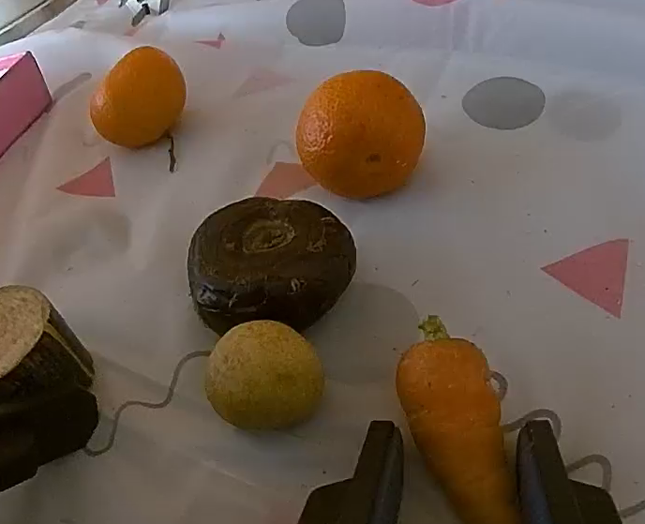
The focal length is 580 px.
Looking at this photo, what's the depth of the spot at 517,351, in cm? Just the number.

13.2

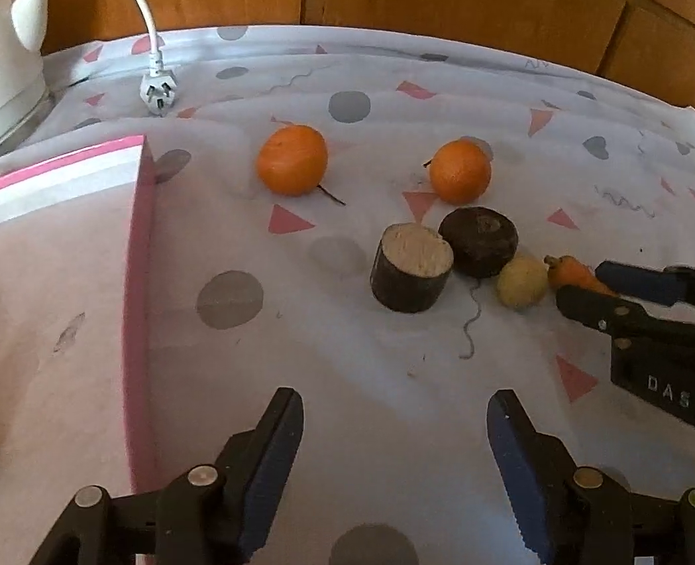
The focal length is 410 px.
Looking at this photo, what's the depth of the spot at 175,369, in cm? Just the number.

15.2

